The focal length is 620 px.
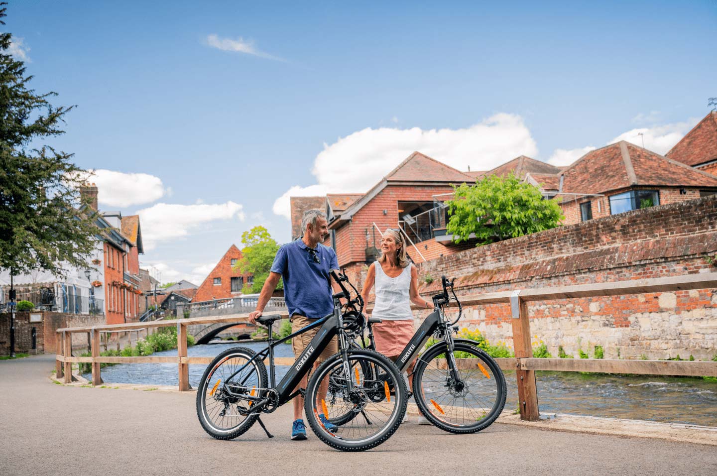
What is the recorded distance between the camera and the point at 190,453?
425cm

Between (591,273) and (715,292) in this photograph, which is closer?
(715,292)

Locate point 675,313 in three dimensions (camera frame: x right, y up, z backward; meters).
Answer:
(5.75, -1.37, -11.27)

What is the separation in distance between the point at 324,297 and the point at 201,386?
49.5 inches

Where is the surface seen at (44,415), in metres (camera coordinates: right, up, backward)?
(-3.34, -1.89, -6.61)

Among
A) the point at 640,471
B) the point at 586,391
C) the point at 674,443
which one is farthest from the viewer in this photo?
the point at 586,391

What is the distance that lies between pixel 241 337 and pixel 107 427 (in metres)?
54.2

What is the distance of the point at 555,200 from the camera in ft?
83.3

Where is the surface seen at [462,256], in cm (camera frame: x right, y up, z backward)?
(318, -55, -1898)

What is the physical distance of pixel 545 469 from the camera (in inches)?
136

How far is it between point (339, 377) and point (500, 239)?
22074 mm

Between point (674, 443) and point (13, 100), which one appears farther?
point (13, 100)

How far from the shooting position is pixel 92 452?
4.38m

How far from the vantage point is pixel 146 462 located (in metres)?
4.01

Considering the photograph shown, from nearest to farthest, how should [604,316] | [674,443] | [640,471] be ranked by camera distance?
[640,471], [674,443], [604,316]

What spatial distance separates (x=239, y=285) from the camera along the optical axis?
79.4 m

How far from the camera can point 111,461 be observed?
4.05 metres

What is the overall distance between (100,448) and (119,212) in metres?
52.0

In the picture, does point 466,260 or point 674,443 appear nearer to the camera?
point 674,443

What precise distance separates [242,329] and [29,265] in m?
41.2

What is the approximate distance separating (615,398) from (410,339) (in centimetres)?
562

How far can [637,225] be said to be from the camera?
506 inches

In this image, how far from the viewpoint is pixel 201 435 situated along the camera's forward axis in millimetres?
5020
